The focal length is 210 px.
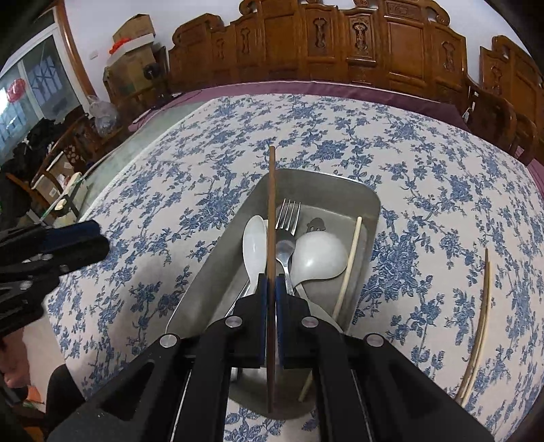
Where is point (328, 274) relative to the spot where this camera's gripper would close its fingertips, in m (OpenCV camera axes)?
(0.051, 0.004, 0.053)

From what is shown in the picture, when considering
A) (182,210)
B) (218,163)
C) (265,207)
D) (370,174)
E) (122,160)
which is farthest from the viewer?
(122,160)

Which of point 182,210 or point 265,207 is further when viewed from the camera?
point 182,210

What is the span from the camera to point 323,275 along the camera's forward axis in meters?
0.18

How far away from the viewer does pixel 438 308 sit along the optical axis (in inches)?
5.75

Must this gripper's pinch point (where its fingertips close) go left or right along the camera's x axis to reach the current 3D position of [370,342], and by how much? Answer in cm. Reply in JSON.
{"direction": "right", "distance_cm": 3.6}

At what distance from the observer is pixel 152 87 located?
47.32 inches

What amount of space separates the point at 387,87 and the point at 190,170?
41.04 inches

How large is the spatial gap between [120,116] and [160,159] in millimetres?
1434

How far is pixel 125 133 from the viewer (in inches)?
50.37

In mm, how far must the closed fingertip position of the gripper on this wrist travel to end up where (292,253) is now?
72

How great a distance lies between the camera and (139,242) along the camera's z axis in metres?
0.27

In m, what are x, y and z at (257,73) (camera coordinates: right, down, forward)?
(-0.083, -0.969, 1.042)

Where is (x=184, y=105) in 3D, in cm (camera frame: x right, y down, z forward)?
(-34.0, -48.9, 66.9)

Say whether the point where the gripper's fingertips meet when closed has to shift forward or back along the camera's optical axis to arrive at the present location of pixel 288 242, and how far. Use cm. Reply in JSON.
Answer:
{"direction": "forward", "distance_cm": 7.9}

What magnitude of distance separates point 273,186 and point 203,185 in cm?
18.7

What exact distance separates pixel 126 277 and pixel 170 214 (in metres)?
0.12

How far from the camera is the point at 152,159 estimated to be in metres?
0.41

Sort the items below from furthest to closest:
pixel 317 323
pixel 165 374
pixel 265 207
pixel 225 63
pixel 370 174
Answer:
pixel 225 63 → pixel 370 174 → pixel 265 207 → pixel 317 323 → pixel 165 374

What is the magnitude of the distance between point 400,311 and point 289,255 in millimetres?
122

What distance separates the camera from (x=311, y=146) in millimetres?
326

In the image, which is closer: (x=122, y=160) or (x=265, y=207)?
(x=265, y=207)

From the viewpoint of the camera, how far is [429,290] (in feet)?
0.52

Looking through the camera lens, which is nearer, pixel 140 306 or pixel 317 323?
pixel 317 323

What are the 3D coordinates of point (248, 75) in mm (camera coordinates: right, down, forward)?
(-142, -985, 1076)

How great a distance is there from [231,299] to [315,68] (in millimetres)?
1201

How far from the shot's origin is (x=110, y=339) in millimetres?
181
